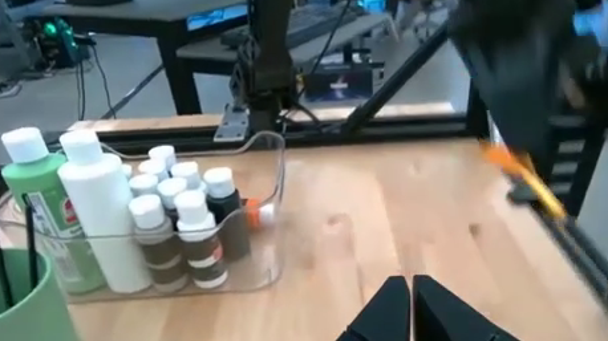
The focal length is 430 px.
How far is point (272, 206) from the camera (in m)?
0.54
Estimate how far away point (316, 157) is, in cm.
69.3
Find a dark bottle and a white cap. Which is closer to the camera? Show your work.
Dark bottle: pixel (222, 199), depth ≈ 43.4 cm
White cap: pixel (24, 143), depth ≈ 36.2 cm
Comparison: 36.2 < 43.4
Closer to the camera: white cap
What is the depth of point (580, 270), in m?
0.47
